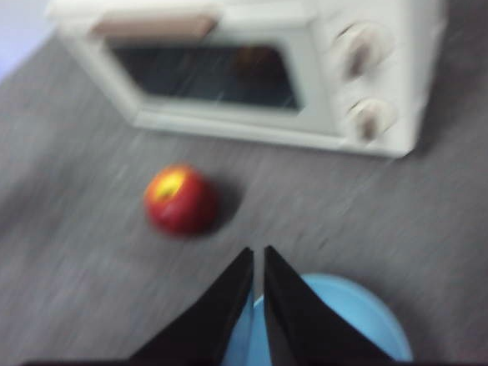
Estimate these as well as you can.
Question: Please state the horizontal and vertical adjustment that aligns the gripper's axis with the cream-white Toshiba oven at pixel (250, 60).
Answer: Left: 0.006 metres, then up: 0.039 metres.

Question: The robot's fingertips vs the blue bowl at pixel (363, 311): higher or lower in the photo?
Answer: Higher.

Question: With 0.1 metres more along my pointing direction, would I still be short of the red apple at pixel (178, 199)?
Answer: Yes.

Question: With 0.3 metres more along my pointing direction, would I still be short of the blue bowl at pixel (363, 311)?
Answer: No.

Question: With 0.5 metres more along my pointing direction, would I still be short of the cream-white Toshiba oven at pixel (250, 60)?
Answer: No.

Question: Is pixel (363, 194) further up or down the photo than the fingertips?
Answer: Up.

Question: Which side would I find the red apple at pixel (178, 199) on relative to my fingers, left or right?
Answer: Left.

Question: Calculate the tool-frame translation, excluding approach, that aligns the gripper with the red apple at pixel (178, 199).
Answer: Left: 0.076 metres, then down: 0.088 metres.

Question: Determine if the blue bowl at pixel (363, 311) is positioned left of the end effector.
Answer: No.

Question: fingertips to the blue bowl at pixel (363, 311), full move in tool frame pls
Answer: Right: 0.077 metres, then down: 0.125 metres, then forward: 0.114 metres.

